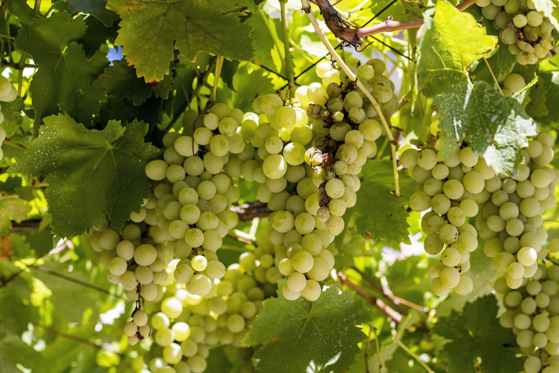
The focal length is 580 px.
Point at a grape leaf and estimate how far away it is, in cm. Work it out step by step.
Pixel: (89, 172)
Endpoints: (14, 164), (147, 179)
Size in the image = √((147 - 14)² + (179 - 164)²) = 134 px
Real size ≈ 11.8 cm
Depth = focal length · real size / size in the image = 580 · 11.8 / 134 = 51.1 cm
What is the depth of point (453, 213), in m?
0.492
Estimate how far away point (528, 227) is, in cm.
53.1
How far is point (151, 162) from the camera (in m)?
0.519
